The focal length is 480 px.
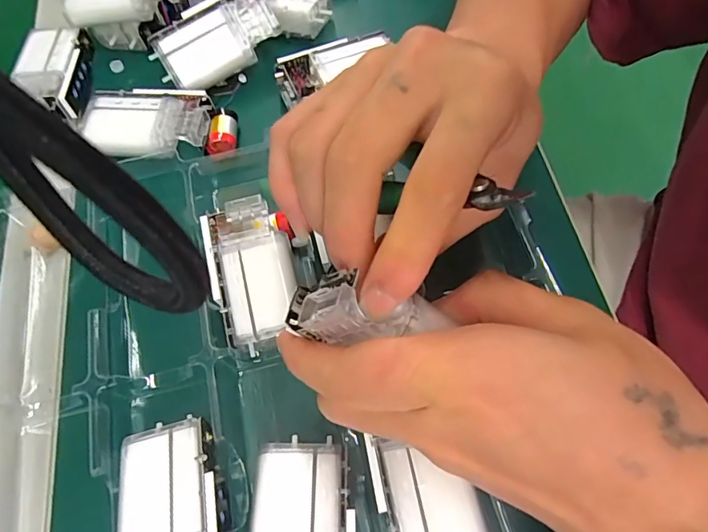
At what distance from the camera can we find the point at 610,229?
0.436 meters

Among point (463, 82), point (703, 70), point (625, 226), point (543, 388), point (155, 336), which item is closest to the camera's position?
point (543, 388)

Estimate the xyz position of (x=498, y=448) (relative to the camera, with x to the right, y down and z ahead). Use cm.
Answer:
(4.2, 5.3, 13.8)

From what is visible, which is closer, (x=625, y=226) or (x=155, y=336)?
(x=155, y=336)

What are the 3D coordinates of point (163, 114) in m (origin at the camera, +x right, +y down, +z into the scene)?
(-0.119, -0.095, 0.299)

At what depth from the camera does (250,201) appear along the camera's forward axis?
0.262 meters

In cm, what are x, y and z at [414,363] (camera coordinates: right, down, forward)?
(1.8, 2.9, 14.0)

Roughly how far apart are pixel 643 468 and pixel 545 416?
0.029m

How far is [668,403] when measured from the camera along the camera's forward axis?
0.133 meters

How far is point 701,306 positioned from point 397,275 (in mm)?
259

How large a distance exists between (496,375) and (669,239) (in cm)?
27.6

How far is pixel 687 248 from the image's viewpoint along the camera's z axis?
0.318 m

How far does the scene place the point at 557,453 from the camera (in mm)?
132

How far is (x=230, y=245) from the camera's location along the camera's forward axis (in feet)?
0.829

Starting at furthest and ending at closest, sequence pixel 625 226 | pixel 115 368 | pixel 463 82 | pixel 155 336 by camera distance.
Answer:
pixel 625 226
pixel 155 336
pixel 115 368
pixel 463 82

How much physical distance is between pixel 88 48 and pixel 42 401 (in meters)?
0.255

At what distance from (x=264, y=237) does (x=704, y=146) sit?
27.8 cm

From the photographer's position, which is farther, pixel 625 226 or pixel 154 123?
pixel 625 226

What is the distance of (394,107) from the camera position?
0.153m

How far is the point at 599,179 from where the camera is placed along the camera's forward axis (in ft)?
1.618

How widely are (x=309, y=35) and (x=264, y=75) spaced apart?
42 mm

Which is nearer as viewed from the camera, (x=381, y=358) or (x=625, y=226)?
(x=381, y=358)

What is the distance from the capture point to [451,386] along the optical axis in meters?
0.136
